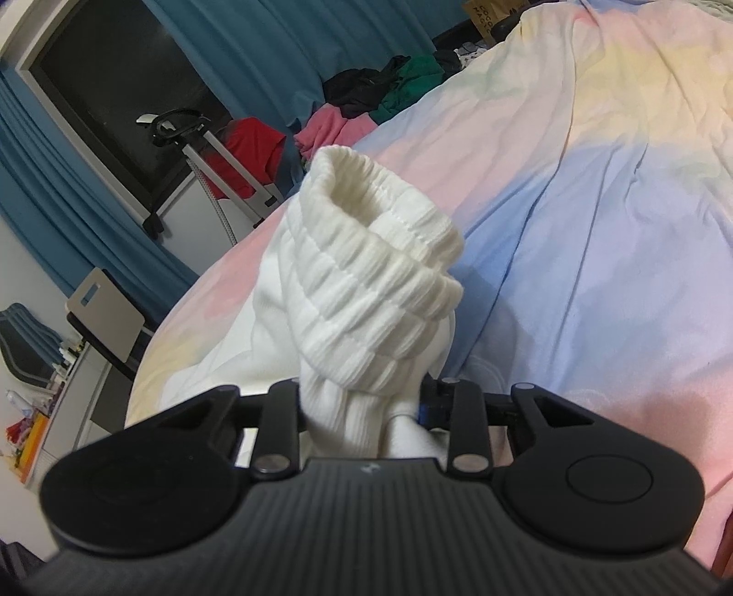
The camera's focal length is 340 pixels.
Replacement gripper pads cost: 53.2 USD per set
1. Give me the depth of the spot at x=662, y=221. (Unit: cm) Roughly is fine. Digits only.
17
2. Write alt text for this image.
A black robotic gripper grasps a white ribbed garment over a pastel-coloured bed in a room with blue curtains.
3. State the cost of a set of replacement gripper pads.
A set of replacement gripper pads costs 53.2 USD.
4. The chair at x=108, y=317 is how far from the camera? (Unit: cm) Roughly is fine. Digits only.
112
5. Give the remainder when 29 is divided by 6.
The remainder is 5
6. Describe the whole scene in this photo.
A black gripper at the bottom of the view holds a bunched-up white ribbed garment above a bed with a soft, multicoloured pastel cover. Behind it are blue curtains, a dark window and a row of clothes in red, pink, black and green. A chair back and a cluttered white surface can be seen on the left.
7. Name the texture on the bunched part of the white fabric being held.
Ribbed, with puffy ridges
